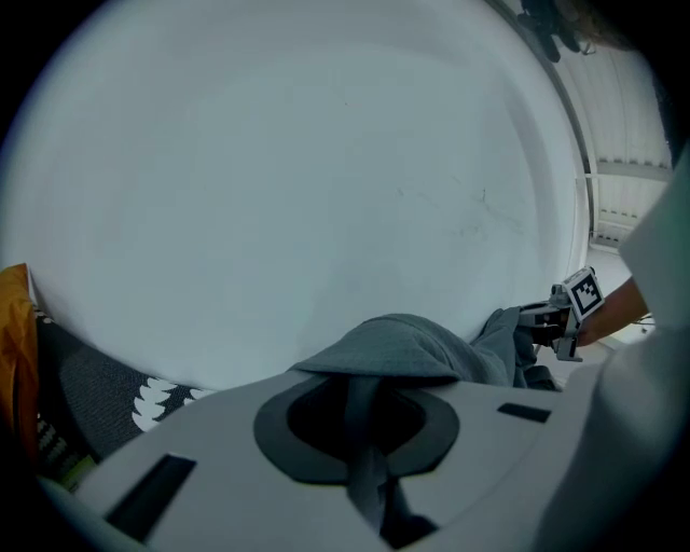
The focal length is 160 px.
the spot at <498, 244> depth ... 36 centimetres
